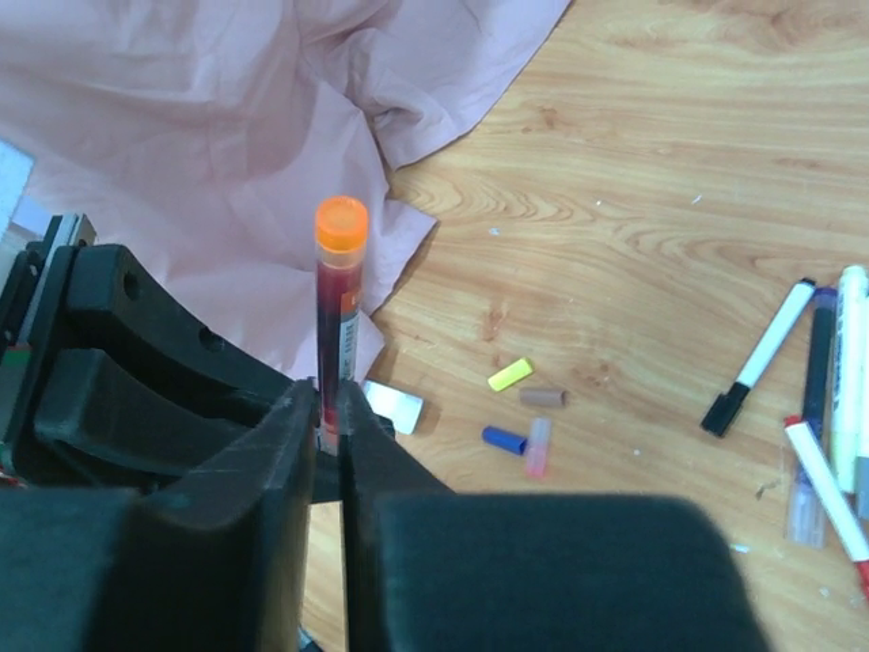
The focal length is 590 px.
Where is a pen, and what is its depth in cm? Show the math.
Pixel: (729, 401)
Endpoints: (709, 432), (810, 280)
Span in pixels = √((810 − 709)² + (432 − 280)²) = 182 px
Real span ≈ 10.4 cm
Depth = focal length × real span / span in pixels = 590 × 10.4 / 182 = 33.7 cm
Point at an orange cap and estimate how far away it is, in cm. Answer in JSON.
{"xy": [341, 213], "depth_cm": 10.9}
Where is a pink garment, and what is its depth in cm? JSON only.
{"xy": [201, 112], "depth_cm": 44.0}
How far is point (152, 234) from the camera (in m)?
0.411
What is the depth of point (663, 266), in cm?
38.9
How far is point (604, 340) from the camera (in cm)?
39.6
